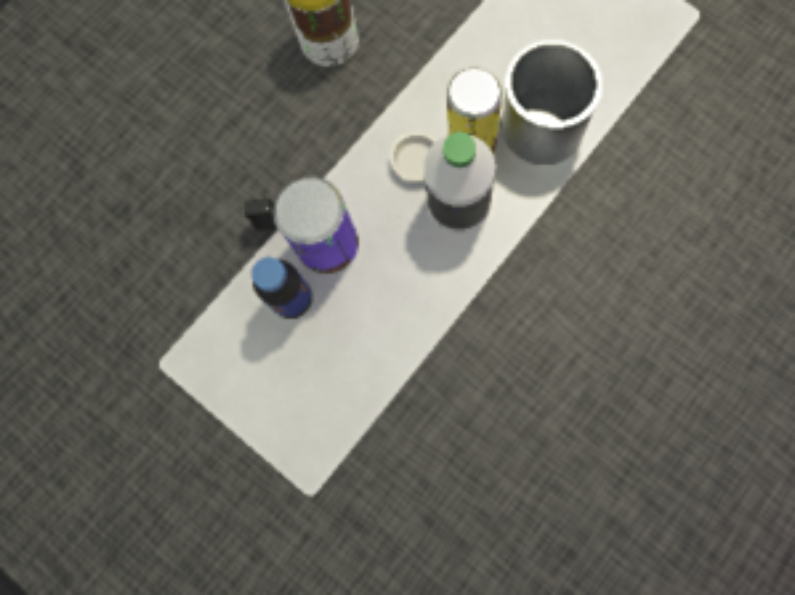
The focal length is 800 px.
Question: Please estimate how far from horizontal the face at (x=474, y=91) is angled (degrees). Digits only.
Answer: 0

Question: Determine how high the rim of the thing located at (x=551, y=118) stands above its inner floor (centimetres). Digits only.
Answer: 10.0

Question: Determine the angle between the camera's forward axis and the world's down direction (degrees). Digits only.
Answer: 13

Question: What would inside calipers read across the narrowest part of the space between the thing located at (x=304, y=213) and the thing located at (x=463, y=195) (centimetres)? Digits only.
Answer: 8.0

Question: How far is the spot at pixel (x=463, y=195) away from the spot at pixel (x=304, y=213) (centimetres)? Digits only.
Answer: 14.9

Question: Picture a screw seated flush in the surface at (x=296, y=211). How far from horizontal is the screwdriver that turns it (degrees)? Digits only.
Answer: 90

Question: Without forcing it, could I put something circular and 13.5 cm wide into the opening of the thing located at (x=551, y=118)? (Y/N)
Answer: N

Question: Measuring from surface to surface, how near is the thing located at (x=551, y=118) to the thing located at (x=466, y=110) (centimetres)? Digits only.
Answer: 1.0

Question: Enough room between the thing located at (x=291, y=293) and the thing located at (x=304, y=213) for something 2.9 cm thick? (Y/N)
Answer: N

